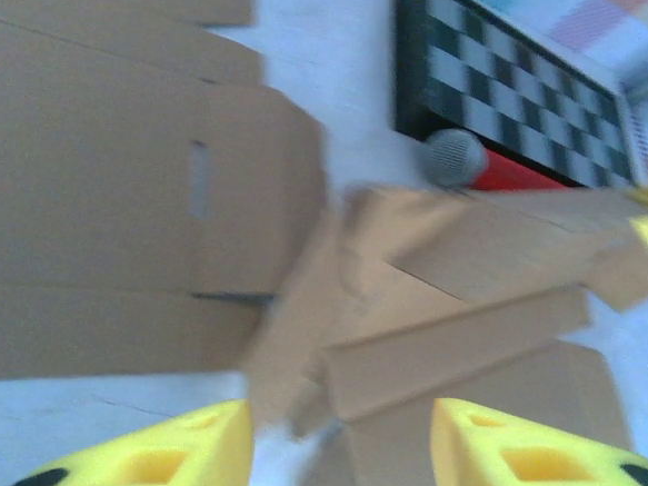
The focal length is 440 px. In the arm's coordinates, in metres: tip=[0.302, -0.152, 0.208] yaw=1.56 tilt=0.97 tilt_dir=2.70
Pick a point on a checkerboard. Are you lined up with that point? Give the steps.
Checkerboard: at (471, 75)
Going straight down, the gripper lands at: (165, 431)
Error right in the picture ~ 0.232 m
Error up in the picture ~ 0.329 m
Picture right, in the arm's axes = (cos(yaw), sin(yaw)) = (cos(1.56), sin(1.56)) = (0.011, 1.000)
Picture up, in the arm's axes = (-sin(yaw), cos(yaw)) = (-1.000, 0.011)
Move = error right * picture right + error up * picture up = 0.232 * (0.011, 1.000) + 0.329 * (-1.000, 0.011) = (-0.326, 0.236) m
New position = tip + move = (0.302, -0.152) + (-0.326, 0.236) = (-0.024, 0.084) m
Distance to move = sqrt((-0.326)**2 + 0.236**2) = 0.402 m
Lined up (within 0.02 m)? 0.402 >= 0.02, so no
